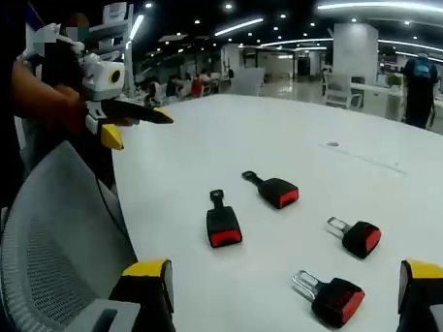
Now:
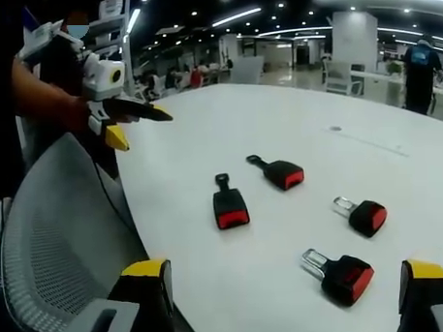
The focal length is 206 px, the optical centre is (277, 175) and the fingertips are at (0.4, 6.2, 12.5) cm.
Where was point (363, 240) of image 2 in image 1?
[356, 261]
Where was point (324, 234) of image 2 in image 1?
[316, 255]
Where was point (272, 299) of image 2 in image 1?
[263, 320]
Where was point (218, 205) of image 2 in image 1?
[211, 223]
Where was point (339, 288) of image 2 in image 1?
[329, 311]
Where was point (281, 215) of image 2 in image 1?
[275, 235]
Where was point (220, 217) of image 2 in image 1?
[213, 235]
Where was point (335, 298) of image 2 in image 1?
[325, 320]
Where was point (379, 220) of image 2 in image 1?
[373, 242]
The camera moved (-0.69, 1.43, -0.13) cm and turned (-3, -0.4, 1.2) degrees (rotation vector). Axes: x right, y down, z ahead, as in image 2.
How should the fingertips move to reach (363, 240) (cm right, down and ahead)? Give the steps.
In image 1: (356, 261)
Lens distortion: too large to triangulate
Depth ≈ 28.1 cm
Right of the camera ≈ 13.0 cm
Down from the camera ≈ 9.8 cm
Offset = (right, down, depth) − fingertips = (13.0, 9.8, 28.1) − (0.4, 6.2, 12.5) = (12.6, 3.6, 15.6) cm
If I closed now, would that point be between the fingertips? no
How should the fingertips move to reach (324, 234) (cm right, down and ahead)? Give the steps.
In image 1: (316, 255)
Lens distortion: small
Without the rotation = (316, 255) rotated by (3, 0.4, -1.2) degrees = (318, 242)
Shift in y = 242 − 234 = 8 px, too small to triangulate
Depth ≈ 29.9 cm
Right of the camera ≈ 7.2 cm
Down from the camera ≈ 9.0 cm
Offset = (right, down, depth) − fingertips = (7.2, 9.0, 29.9) − (0.4, 6.2, 12.5) = (6.8, 2.8, 17.4) cm
If I closed now, would that point be between the fingertips? no
